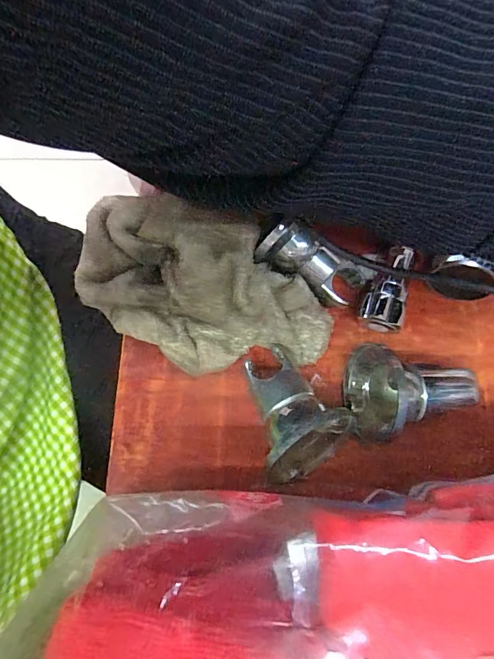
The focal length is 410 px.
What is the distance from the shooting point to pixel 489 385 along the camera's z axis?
0.941 feet

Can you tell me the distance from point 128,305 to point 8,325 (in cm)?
11.9

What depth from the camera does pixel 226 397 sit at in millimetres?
298

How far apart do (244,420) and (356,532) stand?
133 millimetres

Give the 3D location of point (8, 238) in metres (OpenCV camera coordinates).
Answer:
(-0.191, -0.077, 0.353)

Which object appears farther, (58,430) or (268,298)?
(58,430)

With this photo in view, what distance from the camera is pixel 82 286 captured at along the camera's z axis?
32.8 cm

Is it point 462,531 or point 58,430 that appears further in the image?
point 58,430

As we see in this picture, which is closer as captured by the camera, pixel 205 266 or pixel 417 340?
pixel 205 266

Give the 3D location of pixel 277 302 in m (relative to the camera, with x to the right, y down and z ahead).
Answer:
(0.022, -0.019, 0.275)

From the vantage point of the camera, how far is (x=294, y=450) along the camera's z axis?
10.82 inches

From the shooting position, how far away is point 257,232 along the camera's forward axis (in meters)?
0.281

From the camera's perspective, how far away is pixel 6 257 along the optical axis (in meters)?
0.350

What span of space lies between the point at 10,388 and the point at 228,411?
0.190m

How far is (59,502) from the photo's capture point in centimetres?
36.3

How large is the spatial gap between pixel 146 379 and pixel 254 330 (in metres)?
0.086

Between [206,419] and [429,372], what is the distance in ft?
0.503

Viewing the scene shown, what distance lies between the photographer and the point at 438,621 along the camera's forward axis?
5.96 inches

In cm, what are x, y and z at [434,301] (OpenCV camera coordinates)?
(14.7, -2.3, 30.9)

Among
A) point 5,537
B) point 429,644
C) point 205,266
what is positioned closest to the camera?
point 429,644

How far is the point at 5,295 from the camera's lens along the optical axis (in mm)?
355

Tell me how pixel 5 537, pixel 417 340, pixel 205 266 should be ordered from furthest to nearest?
pixel 5 537 > pixel 417 340 > pixel 205 266

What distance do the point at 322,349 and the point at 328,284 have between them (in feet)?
0.150
